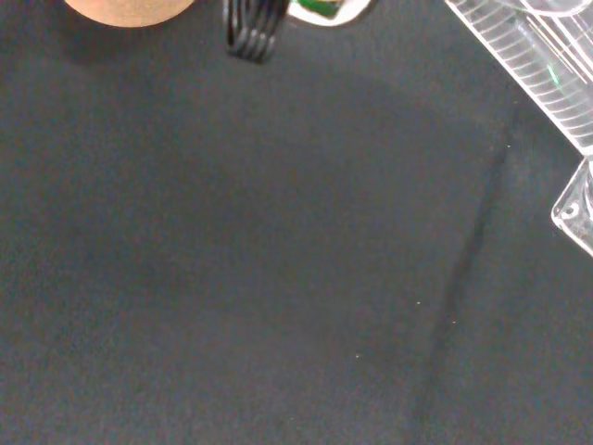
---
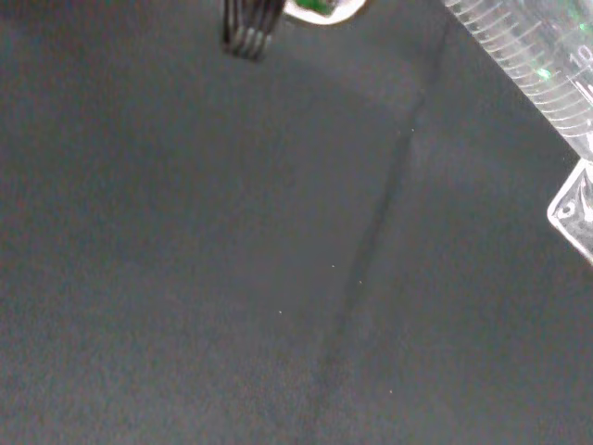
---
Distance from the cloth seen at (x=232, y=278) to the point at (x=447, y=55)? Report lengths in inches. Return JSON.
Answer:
{"value_in": 6.9}
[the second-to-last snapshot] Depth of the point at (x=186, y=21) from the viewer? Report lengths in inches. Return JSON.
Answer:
{"value_in": 10.6}
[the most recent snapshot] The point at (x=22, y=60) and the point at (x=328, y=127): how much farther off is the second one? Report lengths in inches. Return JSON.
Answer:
{"value_in": 1.9}
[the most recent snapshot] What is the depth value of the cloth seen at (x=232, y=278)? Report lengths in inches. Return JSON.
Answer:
{"value_in": 11.1}
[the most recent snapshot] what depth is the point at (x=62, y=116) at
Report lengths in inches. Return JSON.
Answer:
{"value_in": 10.2}
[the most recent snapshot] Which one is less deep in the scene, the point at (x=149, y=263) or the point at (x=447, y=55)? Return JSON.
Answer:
{"value": "point at (x=149, y=263)"}
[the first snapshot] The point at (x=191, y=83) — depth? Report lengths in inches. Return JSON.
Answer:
{"value_in": 10.4}
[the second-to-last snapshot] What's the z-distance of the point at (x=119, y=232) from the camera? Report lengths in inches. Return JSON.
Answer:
{"value_in": 9.9}
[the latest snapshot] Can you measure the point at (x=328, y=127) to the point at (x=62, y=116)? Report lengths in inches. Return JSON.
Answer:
{"value_in": 5.1}
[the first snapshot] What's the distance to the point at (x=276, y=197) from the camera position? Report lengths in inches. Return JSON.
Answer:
{"value_in": 10.3}
